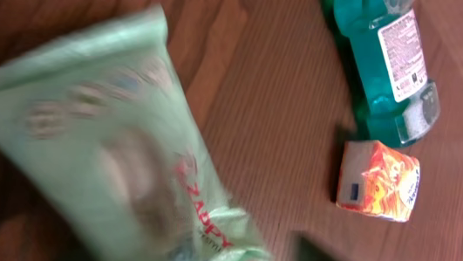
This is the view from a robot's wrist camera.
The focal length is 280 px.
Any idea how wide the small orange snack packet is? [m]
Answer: 0.058
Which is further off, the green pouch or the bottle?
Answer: bottle
